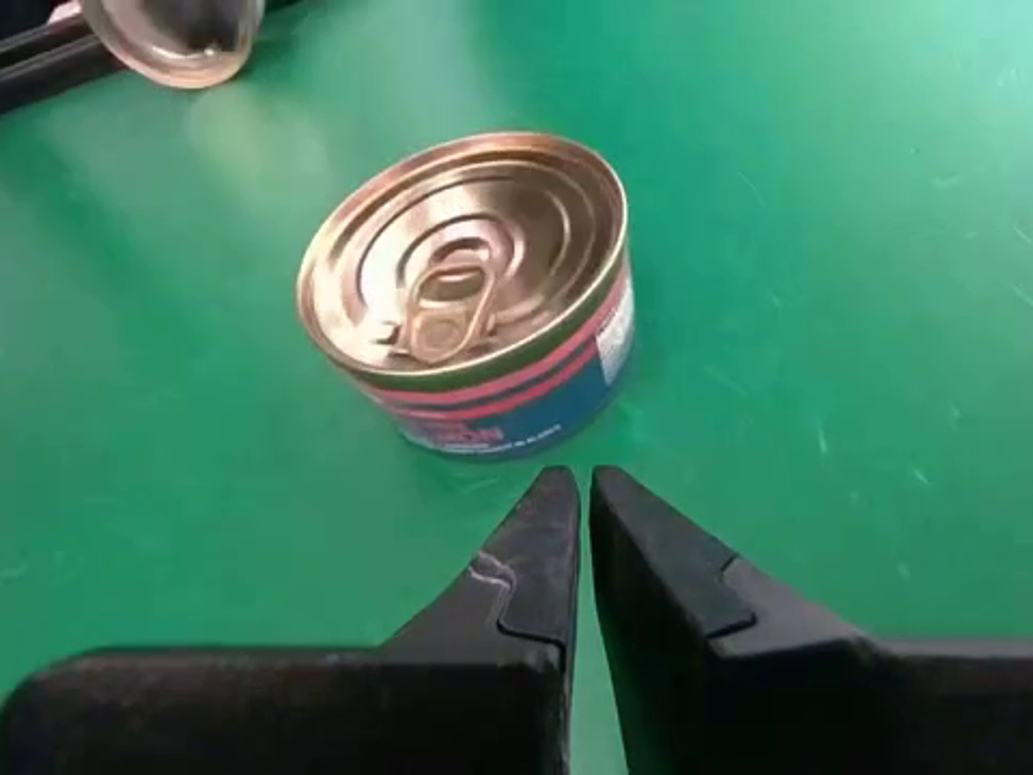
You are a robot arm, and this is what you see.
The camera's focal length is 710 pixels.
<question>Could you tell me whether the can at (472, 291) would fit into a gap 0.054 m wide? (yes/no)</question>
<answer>no</answer>
